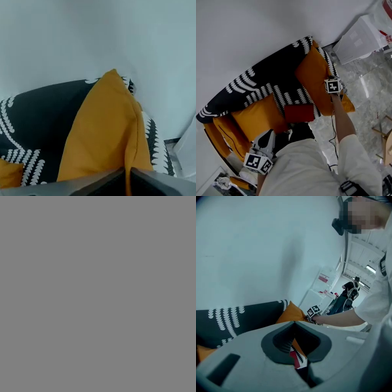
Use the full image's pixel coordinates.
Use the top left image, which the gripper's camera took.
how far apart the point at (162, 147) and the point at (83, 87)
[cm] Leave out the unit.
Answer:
33.7
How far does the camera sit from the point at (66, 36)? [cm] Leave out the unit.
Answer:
31.3
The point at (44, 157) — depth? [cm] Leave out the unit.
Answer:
46.6
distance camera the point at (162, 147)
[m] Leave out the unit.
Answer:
0.228
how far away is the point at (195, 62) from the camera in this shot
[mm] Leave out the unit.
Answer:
271
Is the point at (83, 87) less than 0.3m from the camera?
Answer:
nope
